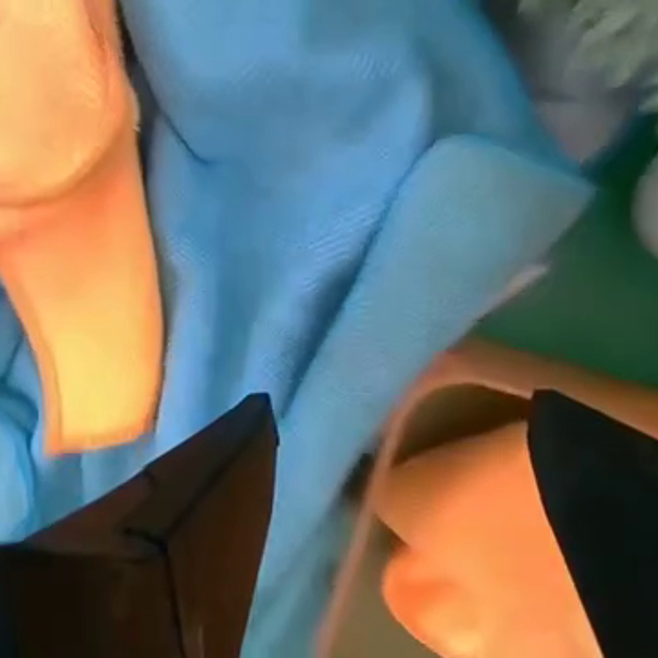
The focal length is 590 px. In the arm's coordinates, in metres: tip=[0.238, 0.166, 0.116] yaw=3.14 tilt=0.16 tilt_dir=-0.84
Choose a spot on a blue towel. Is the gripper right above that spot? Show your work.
Blue towel: at (291, 201)
Going straight down, the gripper lands at: (404, 342)
Gap right in the image: about -0.035 m
Gap up in the image: about 0.038 m
Image right, in the arm's axes = (cos(yaw), sin(yaw)) = (cos(3.14), sin(3.14)) = (-1.000, 0.002)
Image up, in the arm's axes = (-sin(yaw), cos(yaw)) = (-0.002, -1.000)
Move = gap right * image right + gap up * image up = -0.035 * (-1.000, 0.002) + 0.038 * (-0.002, -1.000) = (0.035, -0.038) m
Goal = tip + move = (0.238, 0.166) + (0.035, -0.038) = (0.273, 0.128) m
Length of the move = sqrt(0.035^2 + (-0.038)^2) = 0.052 m
Lined up (within 0.02 m)? 0.052 >= 0.02, so no
